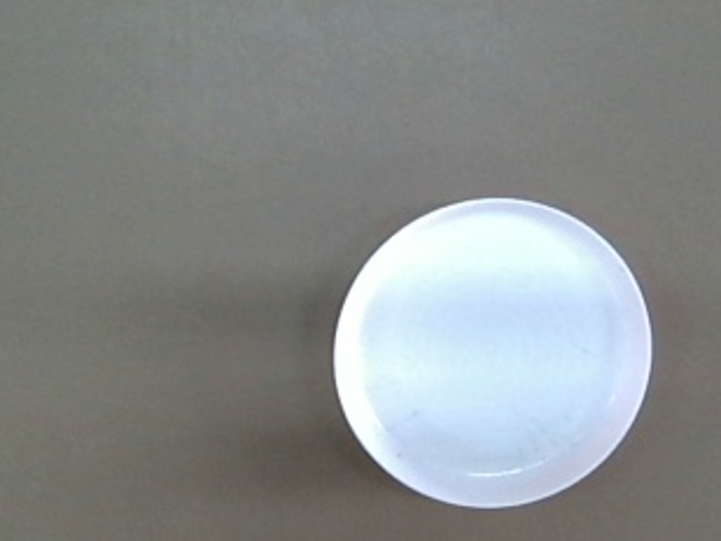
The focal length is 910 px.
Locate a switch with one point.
not in the image

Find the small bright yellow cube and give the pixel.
not in the image

Point to an empty white plate.
(493, 355)

I want to know how far the spot at (458, 54) is from the camera. A rough figure will do.
about 20 in

What's the camera depth reading for the spot at (453, 308)? A rough figure will do.
about 21 in

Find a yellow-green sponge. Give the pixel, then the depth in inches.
not in frame

